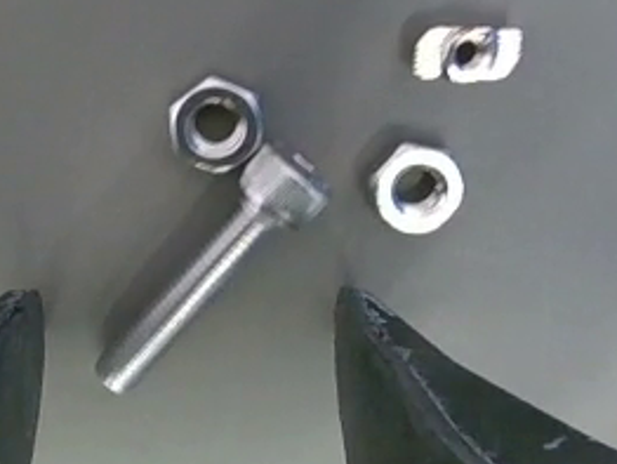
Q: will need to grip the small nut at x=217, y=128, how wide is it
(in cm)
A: Best guess: 1.4 cm.
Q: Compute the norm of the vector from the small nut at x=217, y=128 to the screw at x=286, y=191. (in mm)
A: Best guess: 14 mm.
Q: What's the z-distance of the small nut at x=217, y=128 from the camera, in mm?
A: That's 143 mm.
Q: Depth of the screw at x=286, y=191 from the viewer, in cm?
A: Looks like 14.2 cm.
